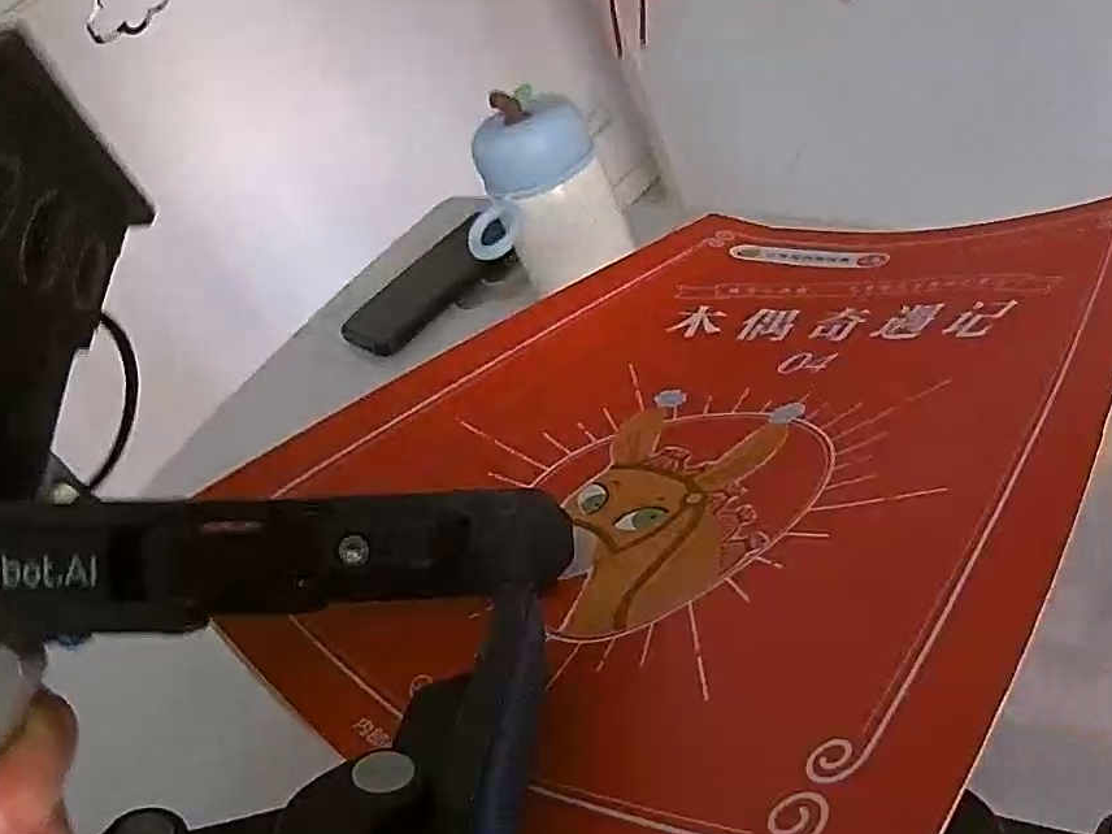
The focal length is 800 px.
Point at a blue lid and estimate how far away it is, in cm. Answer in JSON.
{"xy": [529, 146], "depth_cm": 41.4}
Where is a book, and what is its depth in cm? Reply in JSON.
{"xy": [817, 451], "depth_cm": 13.9}
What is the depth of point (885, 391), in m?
0.147
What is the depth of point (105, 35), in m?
1.089
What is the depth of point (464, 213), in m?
0.696
